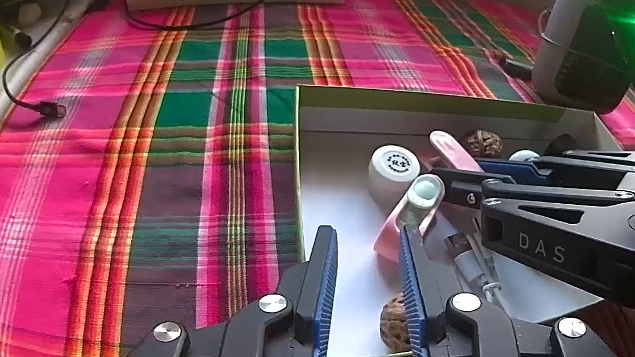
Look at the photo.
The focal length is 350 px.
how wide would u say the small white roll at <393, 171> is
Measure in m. 0.025 m
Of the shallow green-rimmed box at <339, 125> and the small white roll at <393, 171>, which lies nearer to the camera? the small white roll
